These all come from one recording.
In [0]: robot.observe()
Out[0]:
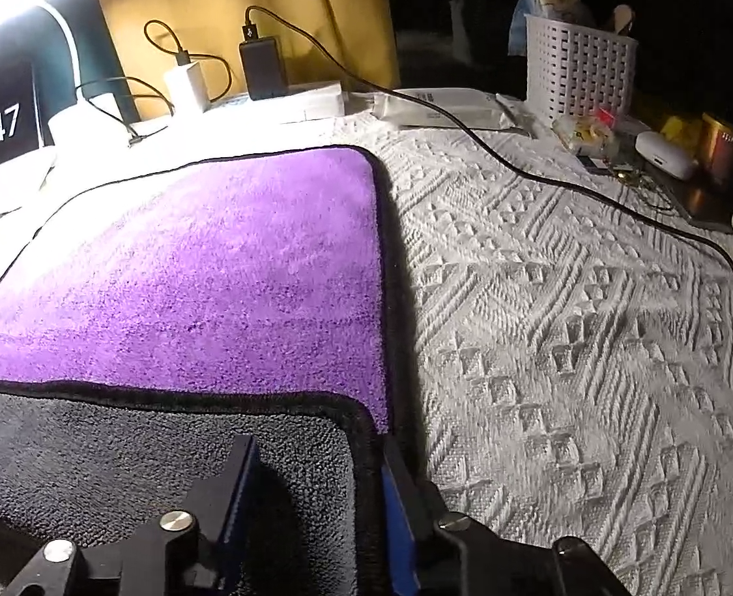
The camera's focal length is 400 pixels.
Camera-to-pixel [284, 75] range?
Approximately 364 mm.
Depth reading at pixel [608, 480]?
Approximately 114 mm.
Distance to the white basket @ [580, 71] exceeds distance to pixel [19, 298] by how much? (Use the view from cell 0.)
Approximately 97 mm.
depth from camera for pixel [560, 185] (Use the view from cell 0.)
Approximately 260 mm.
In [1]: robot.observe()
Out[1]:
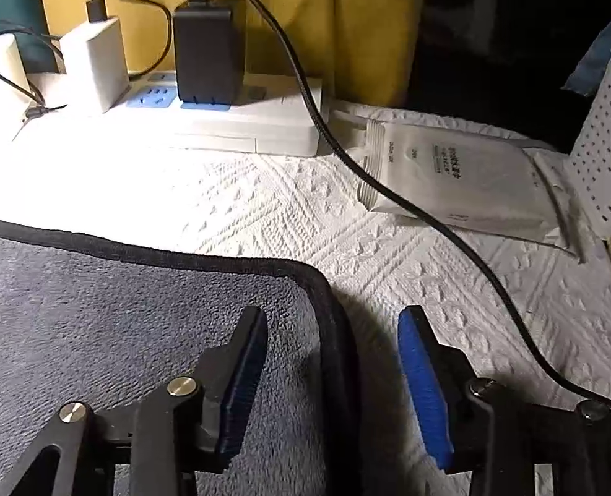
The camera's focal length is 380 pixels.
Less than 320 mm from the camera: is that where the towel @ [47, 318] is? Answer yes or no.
Yes.
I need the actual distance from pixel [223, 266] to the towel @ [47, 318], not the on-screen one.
Approximately 89 mm.
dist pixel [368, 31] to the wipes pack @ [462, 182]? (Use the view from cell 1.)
Approximately 129 mm.
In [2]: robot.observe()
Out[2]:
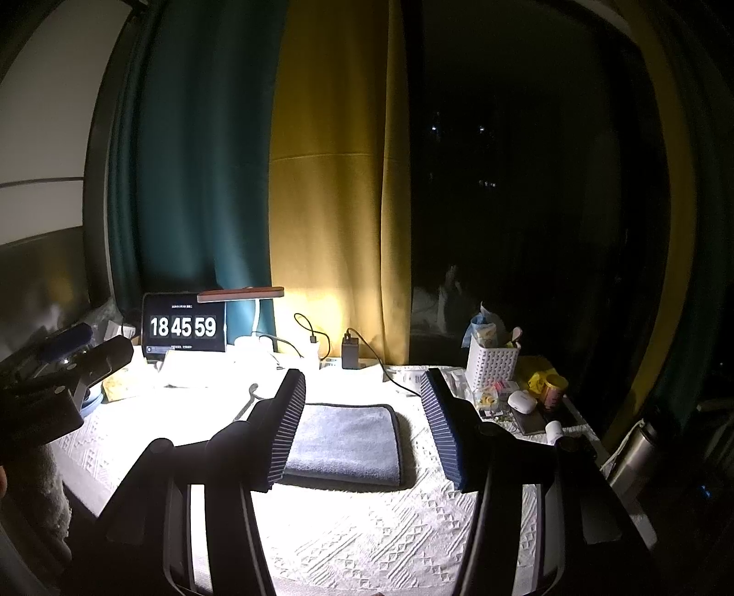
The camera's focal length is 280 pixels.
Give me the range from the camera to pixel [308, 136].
Approximately 501 mm.
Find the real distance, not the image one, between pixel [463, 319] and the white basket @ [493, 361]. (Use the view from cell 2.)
Approximately 141 mm.
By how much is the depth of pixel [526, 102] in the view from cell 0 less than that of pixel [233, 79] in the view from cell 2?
63 mm.
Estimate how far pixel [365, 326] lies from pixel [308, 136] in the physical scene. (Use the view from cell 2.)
Approximately 442 mm.
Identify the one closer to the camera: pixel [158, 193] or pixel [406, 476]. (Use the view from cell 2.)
Pixel [406, 476].
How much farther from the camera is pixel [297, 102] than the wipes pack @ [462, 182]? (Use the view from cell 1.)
Approximately 35 mm.
